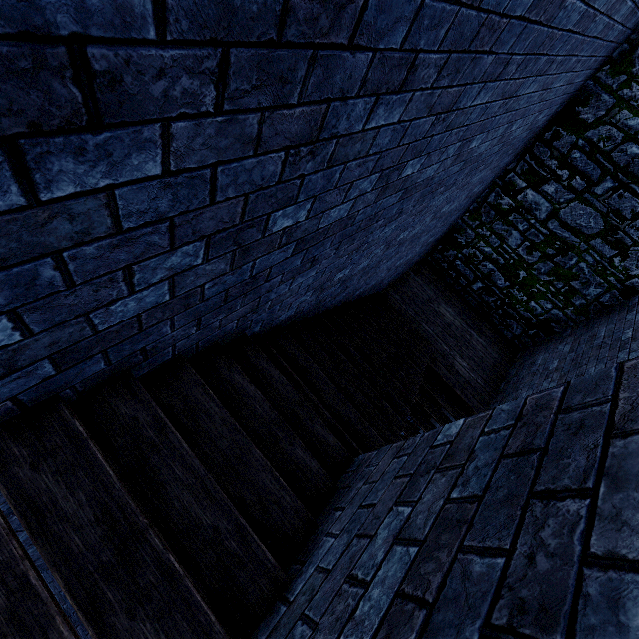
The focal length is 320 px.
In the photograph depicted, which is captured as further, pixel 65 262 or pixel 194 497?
pixel 194 497

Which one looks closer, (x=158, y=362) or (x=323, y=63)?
(x=323, y=63)

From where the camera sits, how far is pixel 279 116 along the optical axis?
1223 mm

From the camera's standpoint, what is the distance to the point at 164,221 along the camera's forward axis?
122 cm

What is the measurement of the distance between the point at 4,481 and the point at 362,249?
11.1 feet

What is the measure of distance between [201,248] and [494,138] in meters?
4.40

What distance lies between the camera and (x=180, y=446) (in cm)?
183

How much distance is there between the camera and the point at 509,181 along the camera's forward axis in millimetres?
7637

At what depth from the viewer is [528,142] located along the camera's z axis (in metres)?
6.80

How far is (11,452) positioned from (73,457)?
241 mm

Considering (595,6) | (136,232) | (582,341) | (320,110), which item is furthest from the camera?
(582,341)

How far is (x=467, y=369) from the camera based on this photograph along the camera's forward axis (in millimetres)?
8367

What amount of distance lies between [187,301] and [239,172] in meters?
0.82

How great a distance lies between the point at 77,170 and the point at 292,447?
2148mm

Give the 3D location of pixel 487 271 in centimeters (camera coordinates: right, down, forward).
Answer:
(473, -136, 899)

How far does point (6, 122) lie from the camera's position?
685 mm

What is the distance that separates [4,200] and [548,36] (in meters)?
3.87

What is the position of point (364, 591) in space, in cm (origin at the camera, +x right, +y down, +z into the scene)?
(16, 98, 116)

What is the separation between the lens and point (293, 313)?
372 centimetres

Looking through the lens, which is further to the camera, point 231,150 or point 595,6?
point 595,6

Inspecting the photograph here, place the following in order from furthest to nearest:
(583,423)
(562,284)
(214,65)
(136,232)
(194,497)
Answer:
(562,284) → (194,497) → (136,232) → (583,423) → (214,65)

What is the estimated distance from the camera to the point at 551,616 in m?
0.64

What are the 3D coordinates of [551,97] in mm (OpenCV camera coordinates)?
(3471, -3322, 4777)
